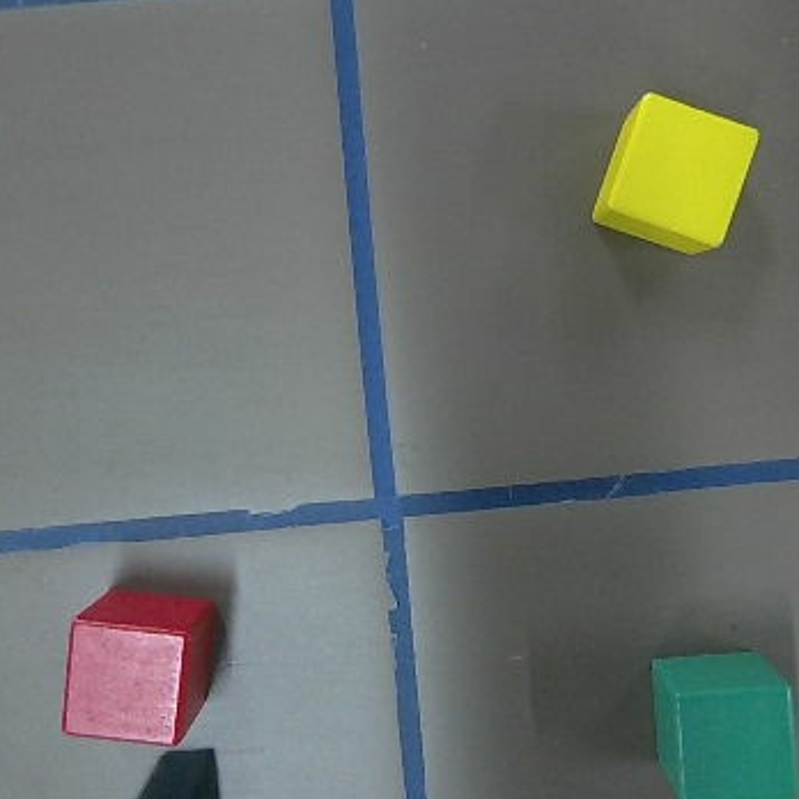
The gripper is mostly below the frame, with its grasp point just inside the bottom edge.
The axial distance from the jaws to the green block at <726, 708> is 0.264 m.
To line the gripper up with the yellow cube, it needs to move 0.076 m right.
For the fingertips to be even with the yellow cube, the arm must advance 0.279 m.
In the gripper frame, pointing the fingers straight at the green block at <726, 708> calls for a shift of 0.097 m right and 0.105 m down.
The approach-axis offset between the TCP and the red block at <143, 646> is 0.260 m.
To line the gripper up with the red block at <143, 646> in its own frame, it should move 0.139 m left and 0.077 m down.
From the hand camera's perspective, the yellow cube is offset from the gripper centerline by 0.116 m up.
